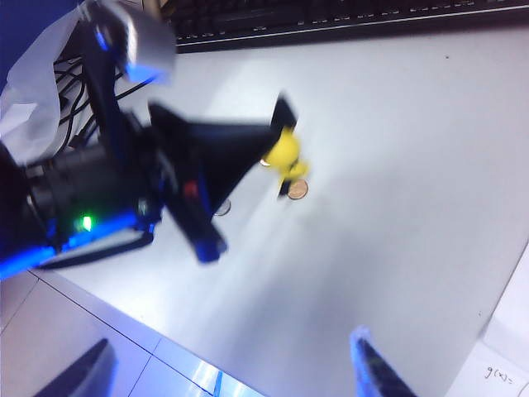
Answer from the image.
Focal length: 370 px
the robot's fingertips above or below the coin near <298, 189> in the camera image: below
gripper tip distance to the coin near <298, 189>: 0.24 metres
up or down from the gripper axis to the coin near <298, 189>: down
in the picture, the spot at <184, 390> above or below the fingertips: below
